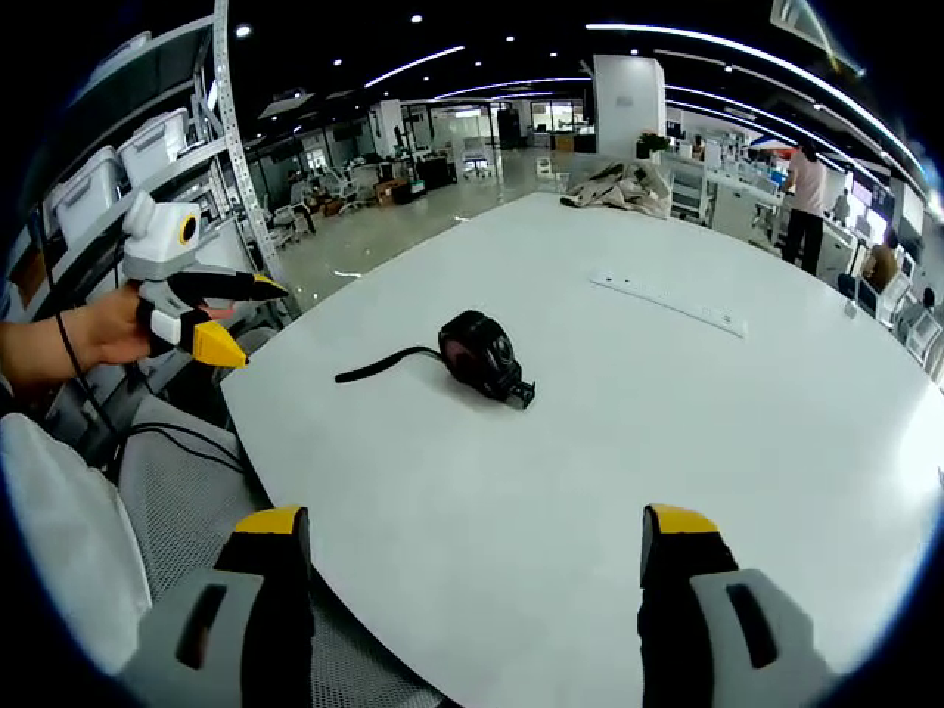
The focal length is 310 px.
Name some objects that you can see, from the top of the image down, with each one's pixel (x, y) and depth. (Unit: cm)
1. potted plant: [648, 143], 258.1 cm
2. cardboard box: [562, 143], 465.5 cm
3. beige cloth: [626, 186], 86.8 cm
4. cardboard box: [384, 195], 406.2 cm
5. white ruler: [727, 322], 40.2 cm
6. black tape measure: [474, 347], 31.1 cm

